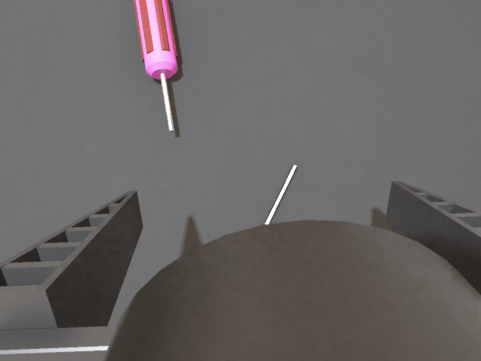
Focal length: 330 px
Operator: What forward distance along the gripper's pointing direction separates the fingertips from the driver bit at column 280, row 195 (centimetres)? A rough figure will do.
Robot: 5 cm
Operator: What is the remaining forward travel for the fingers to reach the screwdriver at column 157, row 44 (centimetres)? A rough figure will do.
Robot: 9 cm
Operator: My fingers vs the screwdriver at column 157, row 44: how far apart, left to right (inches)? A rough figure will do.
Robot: 2 in left
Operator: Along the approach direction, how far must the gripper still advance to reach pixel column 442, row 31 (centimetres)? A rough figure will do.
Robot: 11 cm
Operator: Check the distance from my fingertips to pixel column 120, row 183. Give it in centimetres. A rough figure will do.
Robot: 11 cm
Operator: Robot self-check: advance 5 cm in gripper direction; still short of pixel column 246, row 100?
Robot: Yep
